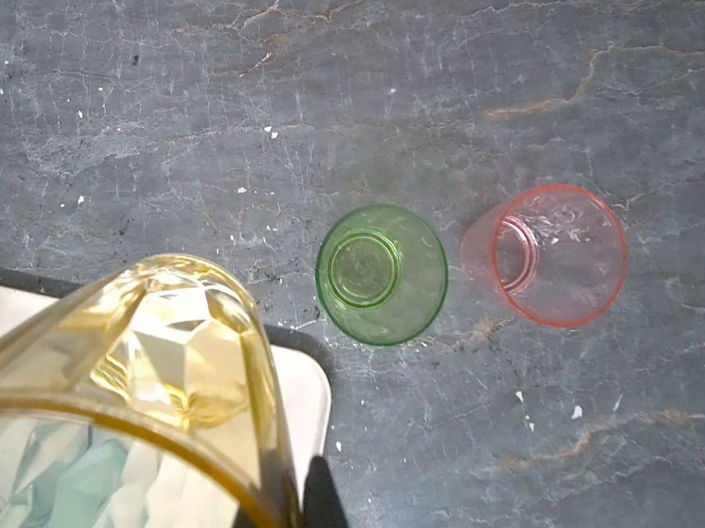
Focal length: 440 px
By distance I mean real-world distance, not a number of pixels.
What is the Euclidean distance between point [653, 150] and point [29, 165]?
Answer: 52.9 centimetres.
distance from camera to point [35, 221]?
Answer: 33.9 centimetres.
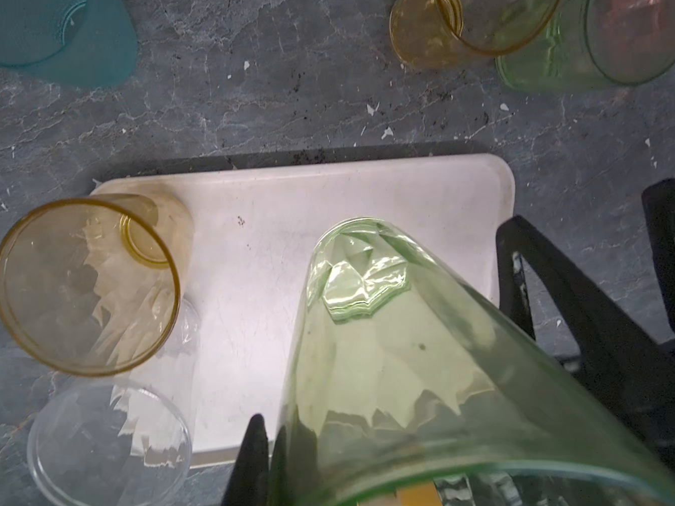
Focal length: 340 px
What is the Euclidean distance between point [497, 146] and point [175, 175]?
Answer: 29.5 centimetres.
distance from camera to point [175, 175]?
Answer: 26.1 centimetres.
